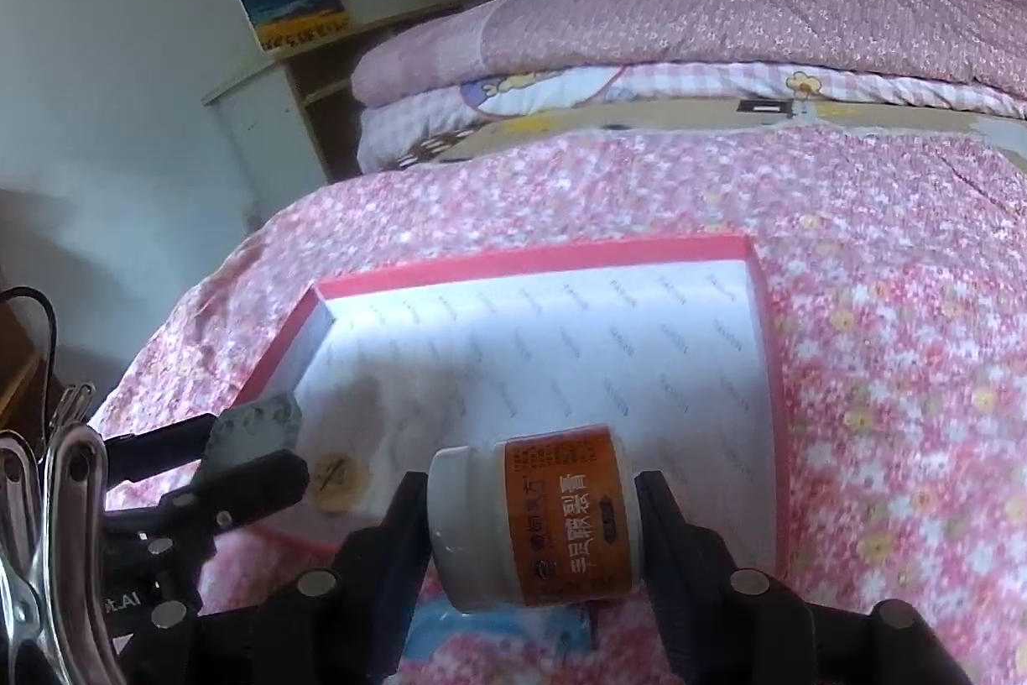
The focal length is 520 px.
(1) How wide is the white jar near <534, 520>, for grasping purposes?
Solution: That'd be about 1.7 inches.
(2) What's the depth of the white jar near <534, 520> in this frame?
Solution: It's roughly 3.9 inches from the lens.
